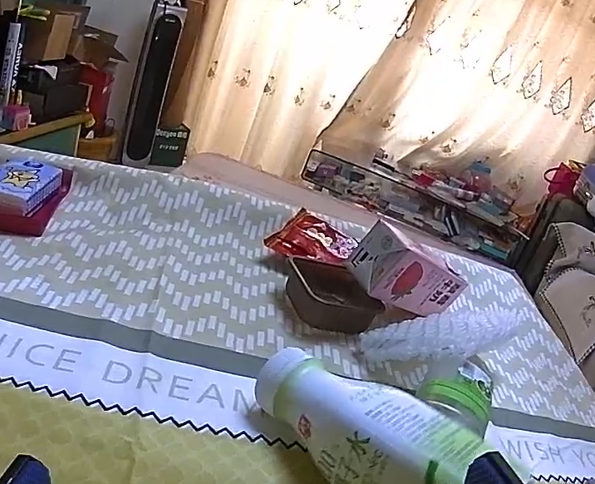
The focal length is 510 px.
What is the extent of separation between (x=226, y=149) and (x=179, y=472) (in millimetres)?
2869

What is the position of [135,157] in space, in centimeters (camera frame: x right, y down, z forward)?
(-79.4, -43.8, 244.9)

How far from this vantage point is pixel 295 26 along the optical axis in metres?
2.72

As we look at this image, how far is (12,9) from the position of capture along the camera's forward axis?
5.325 ft

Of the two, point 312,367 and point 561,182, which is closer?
point 312,367

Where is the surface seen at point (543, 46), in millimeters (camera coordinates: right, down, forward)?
(1411, -1162, 2545)

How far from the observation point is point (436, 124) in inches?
111.91

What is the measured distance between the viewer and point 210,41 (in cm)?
278.0

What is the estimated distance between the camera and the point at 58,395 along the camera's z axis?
9.21 inches

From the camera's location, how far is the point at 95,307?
311mm

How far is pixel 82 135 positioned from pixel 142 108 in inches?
13.74

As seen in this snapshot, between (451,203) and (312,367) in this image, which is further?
(451,203)

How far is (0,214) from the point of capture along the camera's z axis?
1.138 ft

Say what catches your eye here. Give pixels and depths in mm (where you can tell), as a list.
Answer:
- brown tray (331, 298)
- red wrapper (311, 240): 462 mm

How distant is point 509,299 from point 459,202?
7.181ft

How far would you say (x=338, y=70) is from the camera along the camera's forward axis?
279.1 cm

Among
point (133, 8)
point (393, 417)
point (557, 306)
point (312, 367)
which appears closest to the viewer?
point (393, 417)
